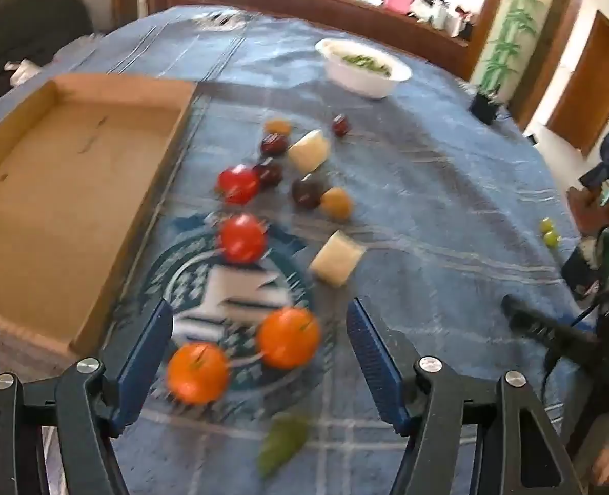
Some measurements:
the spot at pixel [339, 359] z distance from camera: 0.199 meters
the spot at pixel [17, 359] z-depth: 0.130 meters
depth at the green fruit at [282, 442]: 0.155 meters
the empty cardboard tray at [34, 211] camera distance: 0.191 meters
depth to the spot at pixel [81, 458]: 0.040 meters
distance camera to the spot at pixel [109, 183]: 0.231 meters
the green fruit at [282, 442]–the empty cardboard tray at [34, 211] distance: 0.257 meters
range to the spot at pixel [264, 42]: 0.506 meters
